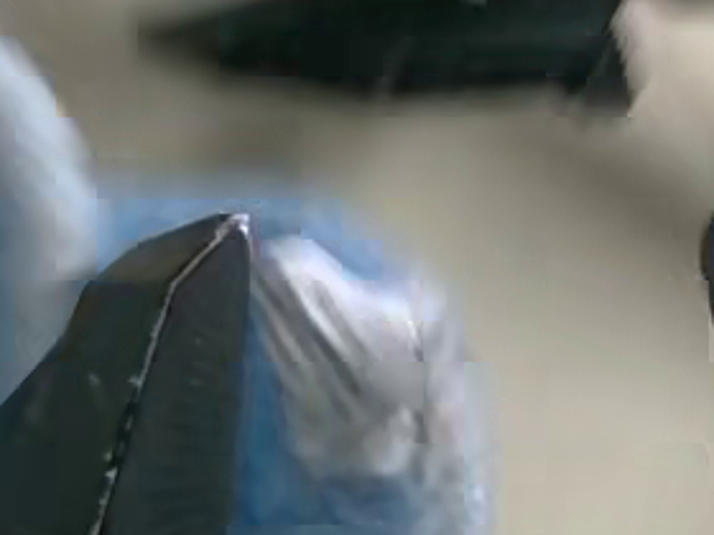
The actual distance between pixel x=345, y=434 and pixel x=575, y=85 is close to 95mm.
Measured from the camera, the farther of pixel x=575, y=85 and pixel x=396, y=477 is pixel x=575, y=85.
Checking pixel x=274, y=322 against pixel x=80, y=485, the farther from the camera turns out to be pixel x=274, y=322.
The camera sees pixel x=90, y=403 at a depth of 68mm.
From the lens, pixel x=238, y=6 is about 158mm away.
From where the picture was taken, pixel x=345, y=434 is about 109mm away.
